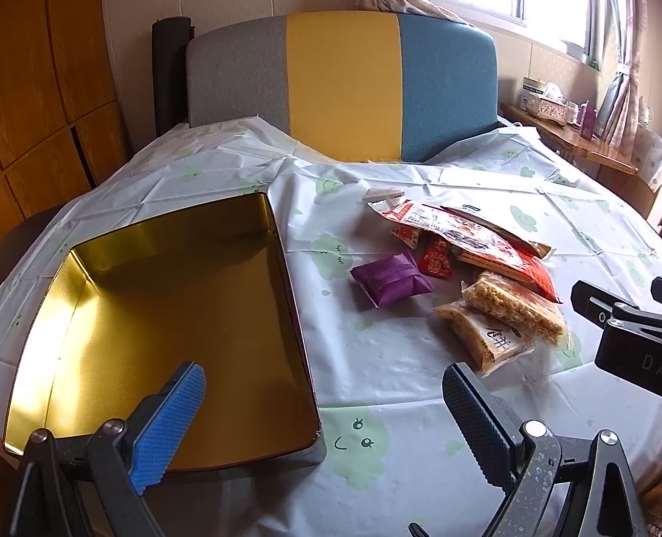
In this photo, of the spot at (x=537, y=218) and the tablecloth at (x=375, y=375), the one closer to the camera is the tablecloth at (x=375, y=375).
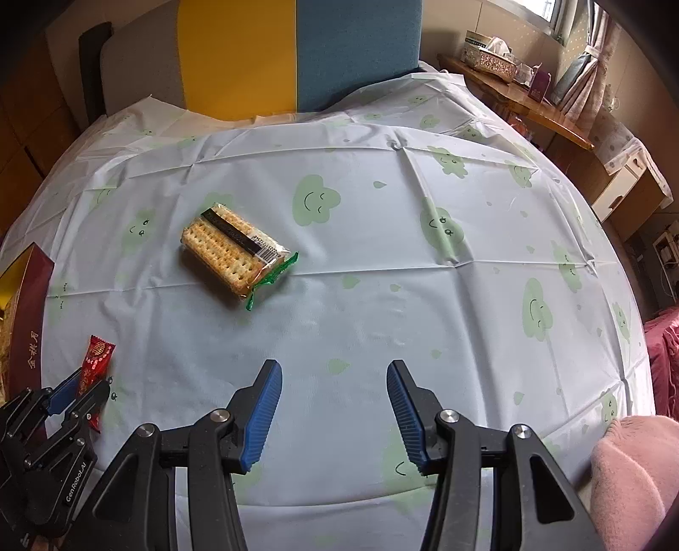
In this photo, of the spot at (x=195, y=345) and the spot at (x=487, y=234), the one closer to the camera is the spot at (x=195, y=345).
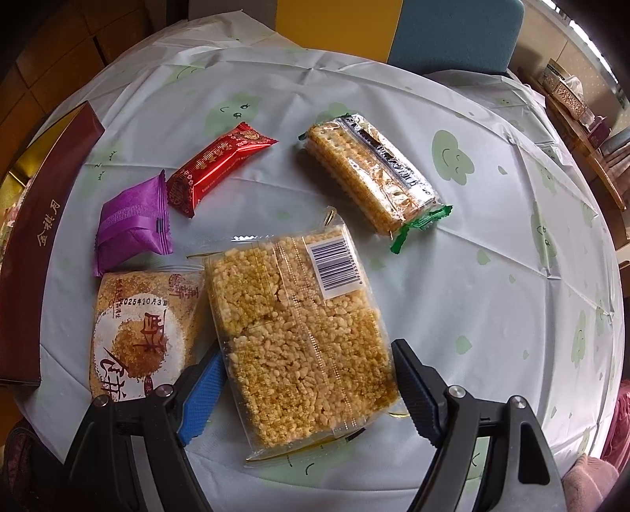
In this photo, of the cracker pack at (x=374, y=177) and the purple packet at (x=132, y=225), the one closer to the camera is the purple packet.
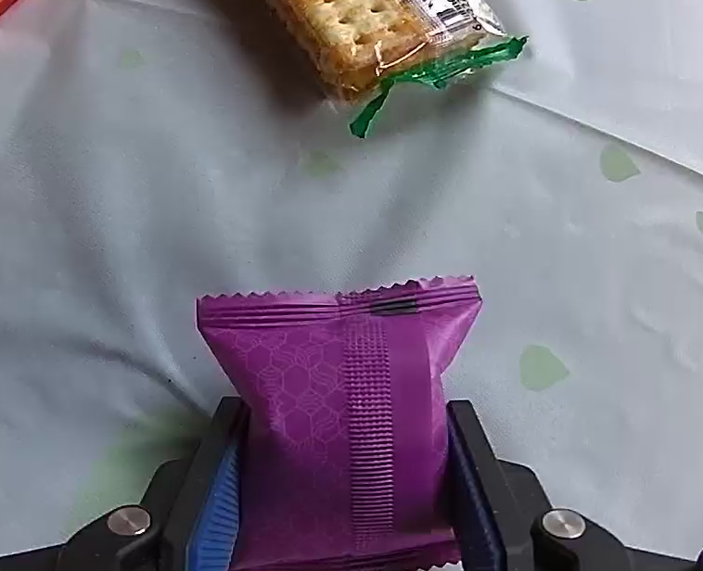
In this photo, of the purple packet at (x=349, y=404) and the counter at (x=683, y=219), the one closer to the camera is the purple packet.
